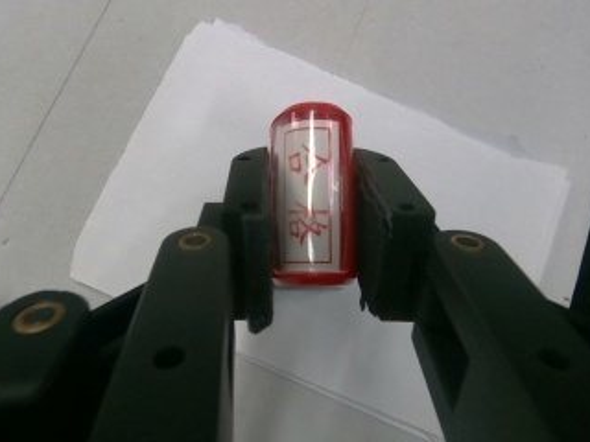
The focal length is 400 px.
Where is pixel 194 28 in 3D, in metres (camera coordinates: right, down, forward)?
(-0.038, -0.073, 0.150)

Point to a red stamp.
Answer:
(310, 197)

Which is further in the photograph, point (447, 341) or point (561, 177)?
point (561, 177)

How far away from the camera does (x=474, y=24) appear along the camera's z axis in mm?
163

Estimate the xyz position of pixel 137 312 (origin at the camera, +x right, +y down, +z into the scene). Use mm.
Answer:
(-24, 14, 61)

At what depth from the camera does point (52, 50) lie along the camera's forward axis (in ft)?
0.475

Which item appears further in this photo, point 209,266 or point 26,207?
point 26,207

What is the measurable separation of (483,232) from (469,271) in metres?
0.085

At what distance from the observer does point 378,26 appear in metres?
0.159

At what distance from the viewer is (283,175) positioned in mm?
104

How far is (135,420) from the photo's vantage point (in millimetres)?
44

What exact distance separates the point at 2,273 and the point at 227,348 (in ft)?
0.373

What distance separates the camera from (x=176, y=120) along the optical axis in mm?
142

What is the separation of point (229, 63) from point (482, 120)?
0.099m

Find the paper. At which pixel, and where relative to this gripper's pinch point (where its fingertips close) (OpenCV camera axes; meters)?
(168,157), offset (-0.046, -0.018, 0.032)

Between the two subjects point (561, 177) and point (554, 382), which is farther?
point (561, 177)

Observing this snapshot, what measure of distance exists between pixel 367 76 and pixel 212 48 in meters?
0.060

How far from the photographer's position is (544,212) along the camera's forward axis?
0.151m

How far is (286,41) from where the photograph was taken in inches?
6.05
